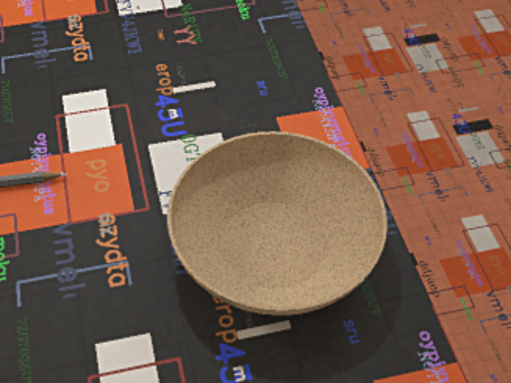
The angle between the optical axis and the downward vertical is 38°.
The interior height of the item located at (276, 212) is 3.2 cm.
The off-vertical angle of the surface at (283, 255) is 90°.
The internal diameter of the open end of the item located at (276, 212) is 12.3 cm.
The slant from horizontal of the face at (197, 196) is 47°.
